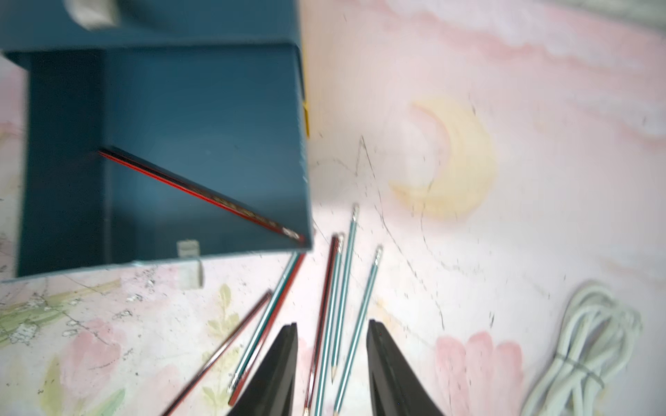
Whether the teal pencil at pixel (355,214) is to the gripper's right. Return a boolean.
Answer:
True
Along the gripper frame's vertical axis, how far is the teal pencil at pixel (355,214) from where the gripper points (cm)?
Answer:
The TCP, moving up or down in the gripper frame to center on the teal pencil at pixel (355,214), needs to go 5.0 cm down.
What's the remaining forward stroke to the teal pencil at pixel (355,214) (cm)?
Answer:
The teal pencil at pixel (355,214) is 18.6 cm ahead.
